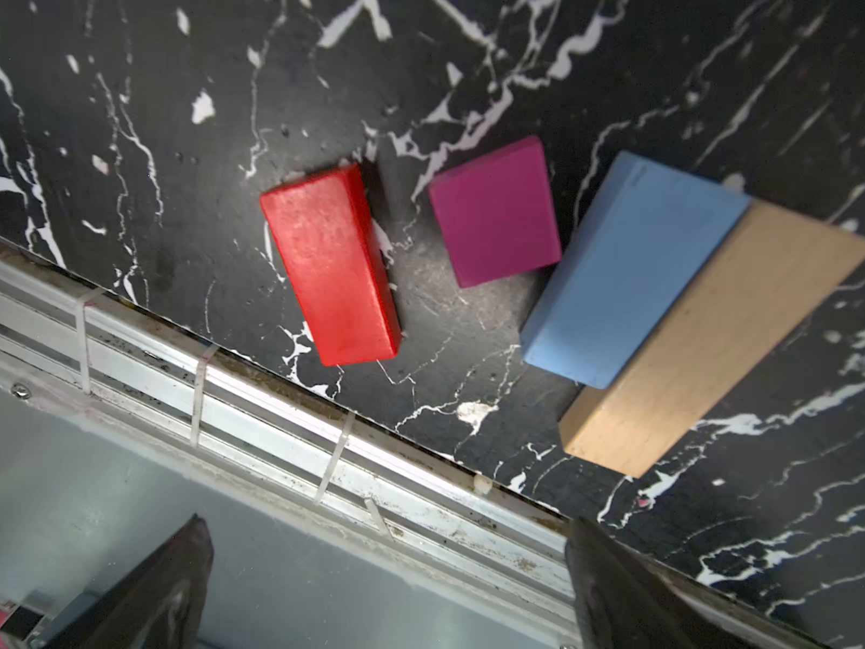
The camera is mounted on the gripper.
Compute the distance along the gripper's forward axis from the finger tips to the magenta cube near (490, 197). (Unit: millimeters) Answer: ~38 millimeters
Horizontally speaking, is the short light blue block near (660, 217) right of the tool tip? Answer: yes
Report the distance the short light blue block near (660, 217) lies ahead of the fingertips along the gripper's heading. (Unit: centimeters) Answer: ~3.1 centimeters
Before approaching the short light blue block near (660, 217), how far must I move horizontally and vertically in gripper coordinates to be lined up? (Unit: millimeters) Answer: right by 67 millimeters, up by 70 millimeters
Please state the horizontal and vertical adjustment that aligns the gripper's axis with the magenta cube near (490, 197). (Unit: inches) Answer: right by 1.0 inches, up by 2.9 inches
